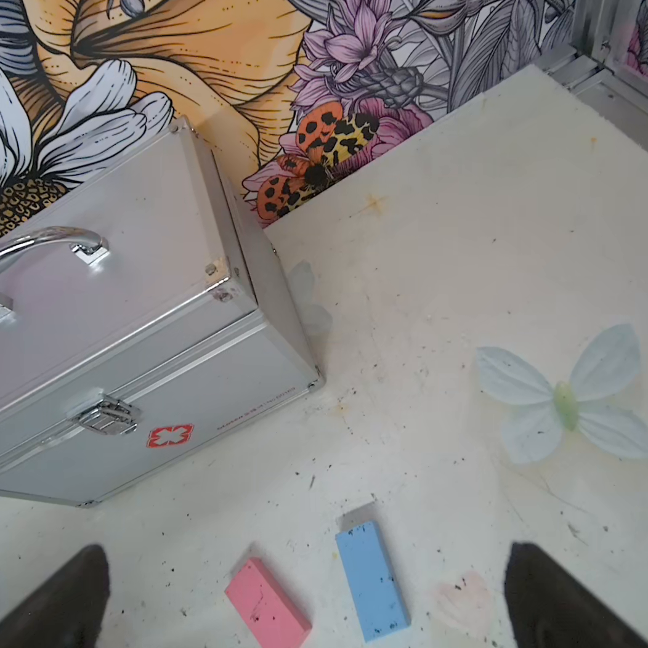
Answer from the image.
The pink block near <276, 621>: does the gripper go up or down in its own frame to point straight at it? down
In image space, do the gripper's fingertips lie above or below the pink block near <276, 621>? above
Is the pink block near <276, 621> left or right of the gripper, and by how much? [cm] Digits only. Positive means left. +1.9
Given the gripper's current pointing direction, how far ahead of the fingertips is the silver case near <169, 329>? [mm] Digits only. 150
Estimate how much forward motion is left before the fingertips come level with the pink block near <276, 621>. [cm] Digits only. 10.5
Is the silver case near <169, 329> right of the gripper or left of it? left
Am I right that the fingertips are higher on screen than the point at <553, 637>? yes
